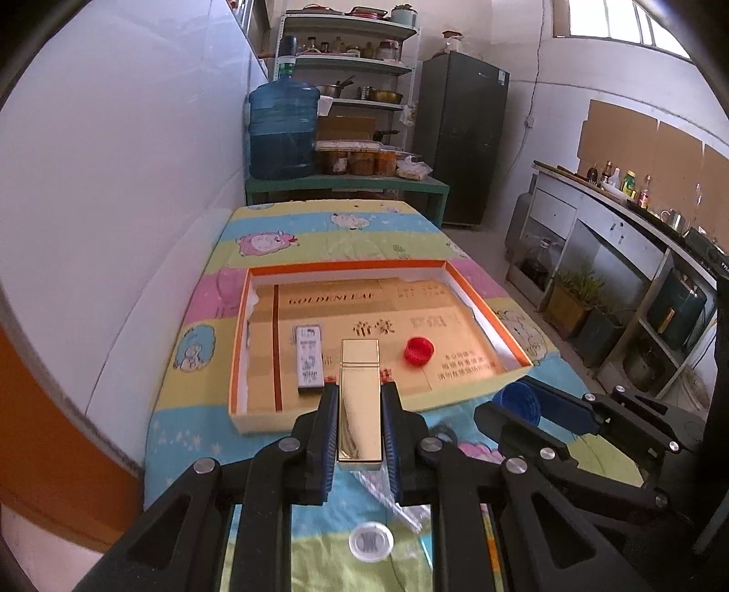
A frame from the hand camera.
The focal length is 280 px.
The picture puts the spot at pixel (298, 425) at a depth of 94 mm.
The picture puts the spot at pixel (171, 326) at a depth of 289 mm.
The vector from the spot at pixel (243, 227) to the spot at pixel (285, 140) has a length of 533 mm.
